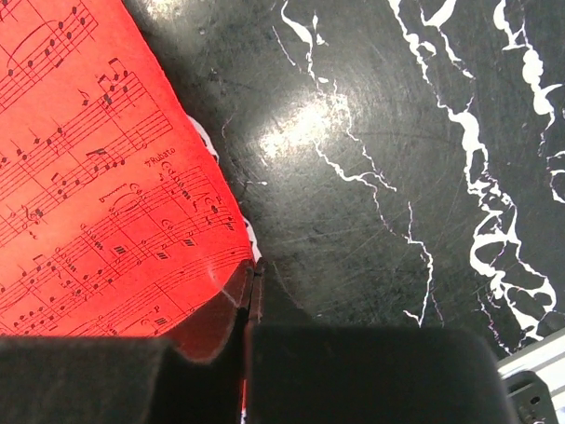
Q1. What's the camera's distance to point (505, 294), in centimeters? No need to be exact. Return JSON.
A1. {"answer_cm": 21}

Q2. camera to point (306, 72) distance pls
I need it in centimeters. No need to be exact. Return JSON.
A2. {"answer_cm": 15}

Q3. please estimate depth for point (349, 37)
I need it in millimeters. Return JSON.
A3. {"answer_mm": 149}

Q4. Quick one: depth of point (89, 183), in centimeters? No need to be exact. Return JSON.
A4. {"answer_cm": 15}

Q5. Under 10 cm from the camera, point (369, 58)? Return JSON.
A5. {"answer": false}

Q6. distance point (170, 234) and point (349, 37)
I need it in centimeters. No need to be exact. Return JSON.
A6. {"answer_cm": 10}

